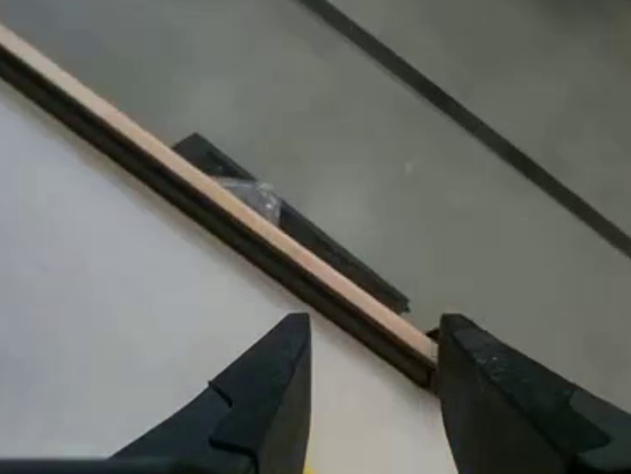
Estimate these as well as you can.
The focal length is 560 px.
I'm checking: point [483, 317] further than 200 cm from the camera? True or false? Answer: False.
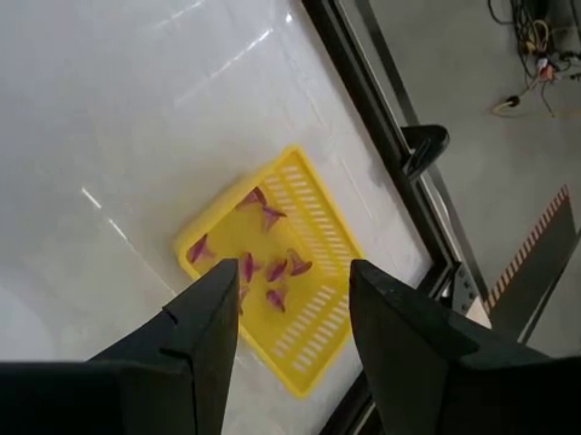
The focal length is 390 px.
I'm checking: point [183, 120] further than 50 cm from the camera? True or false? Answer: False.
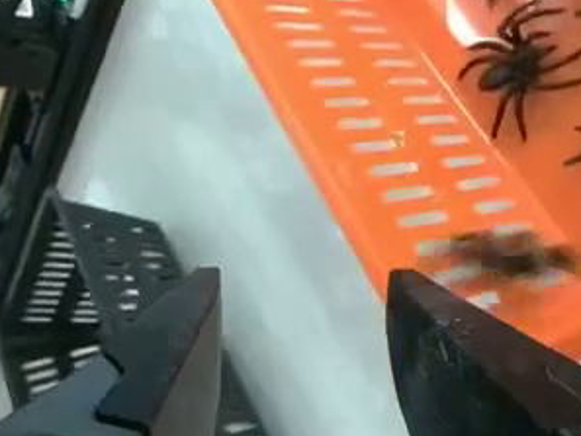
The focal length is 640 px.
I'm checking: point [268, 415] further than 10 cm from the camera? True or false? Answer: True.
